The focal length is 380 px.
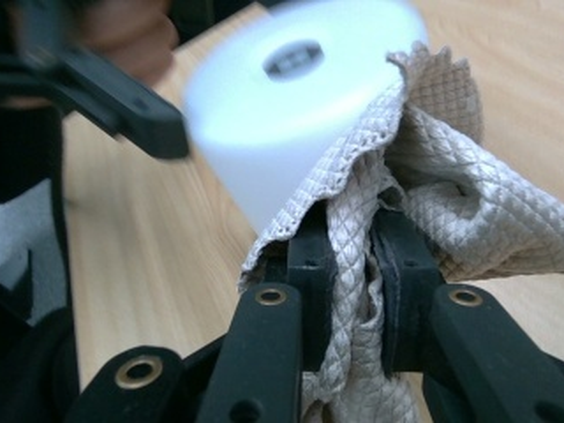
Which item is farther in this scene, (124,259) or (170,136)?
(124,259)

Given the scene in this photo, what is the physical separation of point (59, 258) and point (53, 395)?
127.5 cm

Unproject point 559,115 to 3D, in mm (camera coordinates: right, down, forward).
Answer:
(164, -57, 213)

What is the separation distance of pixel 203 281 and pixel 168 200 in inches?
3.69

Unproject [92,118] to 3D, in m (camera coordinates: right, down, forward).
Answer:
(-0.061, -0.030, 0.127)

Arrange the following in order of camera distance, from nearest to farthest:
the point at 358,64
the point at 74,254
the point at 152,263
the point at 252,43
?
the point at 358,64, the point at 252,43, the point at 152,263, the point at 74,254

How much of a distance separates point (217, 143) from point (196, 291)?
14.7 cm

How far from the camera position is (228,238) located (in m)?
0.254

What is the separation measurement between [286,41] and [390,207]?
7.1 centimetres

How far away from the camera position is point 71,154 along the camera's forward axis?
16.60 inches

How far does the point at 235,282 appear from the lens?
229 millimetres

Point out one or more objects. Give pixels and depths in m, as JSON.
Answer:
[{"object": "loose quilted sheet", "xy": [432, 185], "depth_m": 0.090}]

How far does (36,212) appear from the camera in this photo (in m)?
1.668

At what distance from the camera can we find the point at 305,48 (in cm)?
12.3

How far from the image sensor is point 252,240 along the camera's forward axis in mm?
245

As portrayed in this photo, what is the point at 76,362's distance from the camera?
300 mm

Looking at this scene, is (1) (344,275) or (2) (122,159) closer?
(1) (344,275)

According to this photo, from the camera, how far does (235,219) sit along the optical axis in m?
0.263
